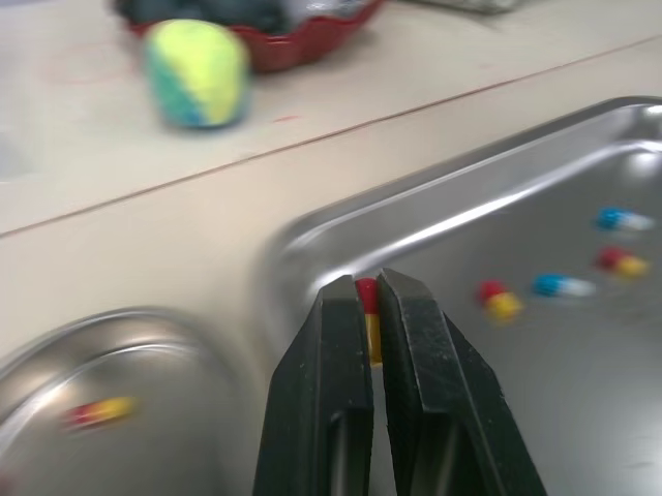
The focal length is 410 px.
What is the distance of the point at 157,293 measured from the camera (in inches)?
7.46

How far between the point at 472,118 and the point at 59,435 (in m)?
0.296

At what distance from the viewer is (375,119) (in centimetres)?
29.1

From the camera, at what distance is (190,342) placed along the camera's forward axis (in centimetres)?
16.7

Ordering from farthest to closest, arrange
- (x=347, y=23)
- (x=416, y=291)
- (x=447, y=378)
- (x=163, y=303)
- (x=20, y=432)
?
(x=347, y=23), (x=163, y=303), (x=20, y=432), (x=416, y=291), (x=447, y=378)

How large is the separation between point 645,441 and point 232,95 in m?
0.273

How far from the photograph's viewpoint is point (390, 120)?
28.9cm

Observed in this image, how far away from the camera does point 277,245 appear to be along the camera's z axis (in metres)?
0.185

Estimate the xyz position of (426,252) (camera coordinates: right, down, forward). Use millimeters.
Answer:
(48, 0, 211)

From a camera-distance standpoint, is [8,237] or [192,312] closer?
[192,312]

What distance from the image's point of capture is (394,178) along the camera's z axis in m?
0.246

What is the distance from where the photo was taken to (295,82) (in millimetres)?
329

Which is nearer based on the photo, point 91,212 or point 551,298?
point 551,298

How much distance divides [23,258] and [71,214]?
36mm

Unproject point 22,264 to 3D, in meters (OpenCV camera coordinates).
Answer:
(-0.160, 0.005, 0.207)

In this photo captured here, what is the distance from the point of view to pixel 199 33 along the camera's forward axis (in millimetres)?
246

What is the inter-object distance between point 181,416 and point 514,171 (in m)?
0.215
